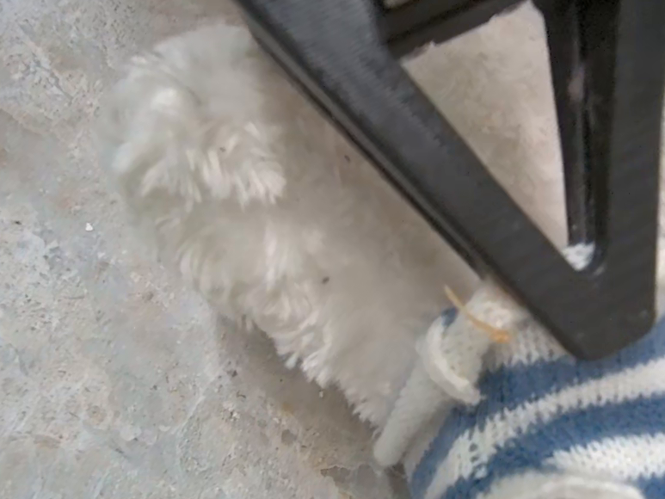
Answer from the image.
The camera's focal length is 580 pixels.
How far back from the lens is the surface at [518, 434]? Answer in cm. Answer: 9.8cm
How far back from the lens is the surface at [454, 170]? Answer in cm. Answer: 8.4cm
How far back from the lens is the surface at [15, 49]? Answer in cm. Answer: 27.4cm
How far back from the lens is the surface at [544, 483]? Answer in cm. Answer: 9.2cm
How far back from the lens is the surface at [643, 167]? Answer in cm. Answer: 8.5cm
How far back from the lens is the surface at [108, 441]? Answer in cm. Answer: 18.9cm
